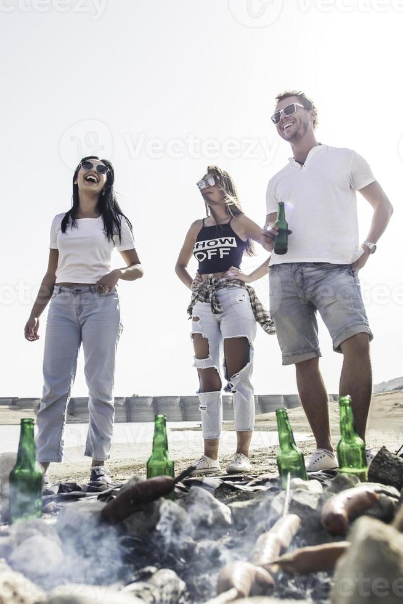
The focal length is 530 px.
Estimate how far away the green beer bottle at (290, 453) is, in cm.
242.6
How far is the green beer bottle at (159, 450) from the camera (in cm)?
233.4
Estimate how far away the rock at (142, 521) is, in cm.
186.2
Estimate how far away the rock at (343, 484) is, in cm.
214.1
